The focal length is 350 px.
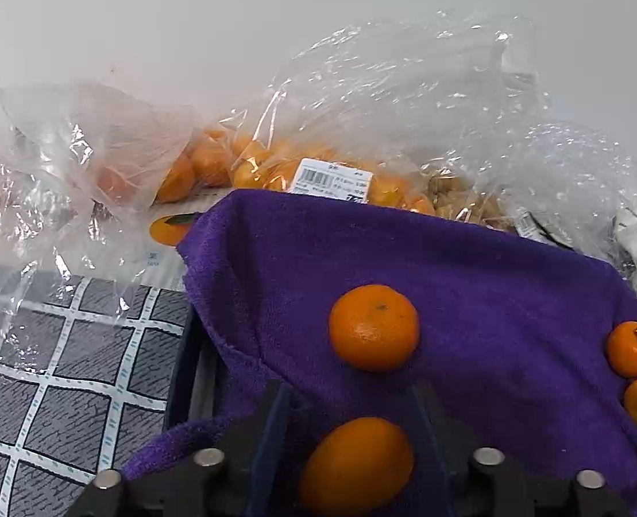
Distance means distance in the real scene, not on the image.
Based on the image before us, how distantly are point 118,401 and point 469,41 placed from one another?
1.305ft

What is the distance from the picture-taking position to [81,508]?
0.161 ft

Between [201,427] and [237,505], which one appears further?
[201,427]

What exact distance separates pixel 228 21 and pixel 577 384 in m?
0.413

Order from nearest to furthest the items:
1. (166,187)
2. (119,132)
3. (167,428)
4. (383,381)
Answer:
(167,428), (383,381), (119,132), (166,187)

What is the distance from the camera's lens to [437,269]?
0.226m

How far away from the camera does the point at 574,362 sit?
179 millimetres

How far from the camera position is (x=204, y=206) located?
10.53 inches

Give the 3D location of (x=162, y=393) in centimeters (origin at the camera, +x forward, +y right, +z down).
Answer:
(13.3, -6.8, 5.6)

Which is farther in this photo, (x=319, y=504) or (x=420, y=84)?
(x=420, y=84)

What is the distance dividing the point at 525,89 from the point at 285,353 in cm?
36.5

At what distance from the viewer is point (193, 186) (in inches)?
10.80

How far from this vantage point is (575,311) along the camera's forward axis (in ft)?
0.746

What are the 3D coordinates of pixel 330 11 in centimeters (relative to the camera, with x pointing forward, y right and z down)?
(27.8, 0.6, -23.9)

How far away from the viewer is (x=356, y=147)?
0.298 meters

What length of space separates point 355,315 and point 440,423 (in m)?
0.072

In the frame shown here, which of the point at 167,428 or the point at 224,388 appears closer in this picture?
the point at 167,428

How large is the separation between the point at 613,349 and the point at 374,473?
21.3 cm

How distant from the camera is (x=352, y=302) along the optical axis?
15.5cm

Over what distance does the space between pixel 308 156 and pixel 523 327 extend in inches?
8.16

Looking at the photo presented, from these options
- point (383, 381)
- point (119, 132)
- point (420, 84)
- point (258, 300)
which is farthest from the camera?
point (420, 84)

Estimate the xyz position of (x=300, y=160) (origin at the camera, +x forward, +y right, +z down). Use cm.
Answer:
(27.6, -1.5, -7.9)

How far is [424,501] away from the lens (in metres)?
0.108
